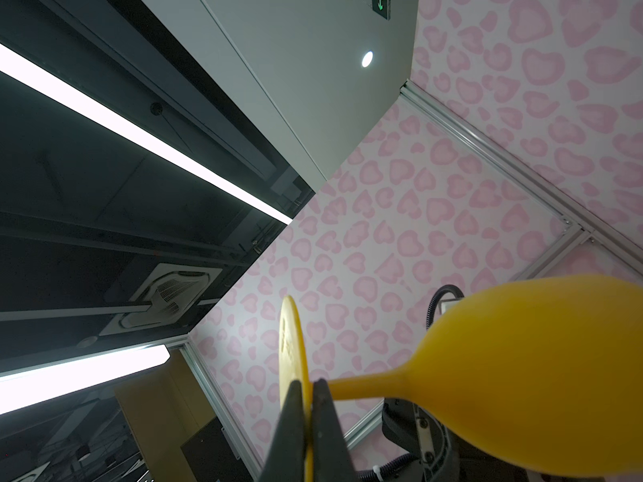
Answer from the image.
Not the pixel distance, the real one: how far is the bowl at (547, 376) from point (589, 161) (millimeters)? Digits only.
655
I wonder if point (348, 170) is further away from the camera than the bowl at (547, 376). Return a boolean.
True
Compute the depth of point (615, 179) in camera coordinates. (in millimeters) Digits only.
544
Would point (418, 171) be farther from the viewpoint than point (589, 161)? Return a boolean.
True
Is point (460, 28) less than 860mm out from the lens? Return a boolean.
True
Find the depth of point (382, 362). (in millimeters) Digits only.
751
Tell me the distance between point (460, 28) and point (615, 179). (in millimeters) Digits only.
400
From the viewpoint of this shot, is point (420, 281) under 1000mm away? Return a boolean.
True
